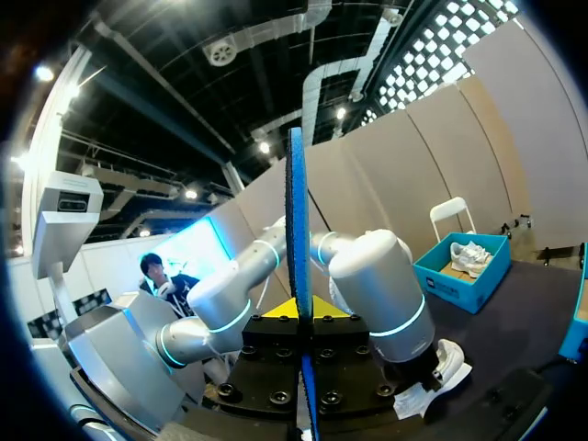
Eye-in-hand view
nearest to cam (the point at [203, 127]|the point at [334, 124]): the point at [203, 127]
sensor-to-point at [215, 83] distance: 2.88 metres
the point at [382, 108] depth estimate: 4.69 metres
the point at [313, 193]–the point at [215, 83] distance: 3.52 metres
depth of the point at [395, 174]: 1.84 metres
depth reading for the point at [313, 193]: 1.74 metres
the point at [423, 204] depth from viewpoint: 1.81 metres
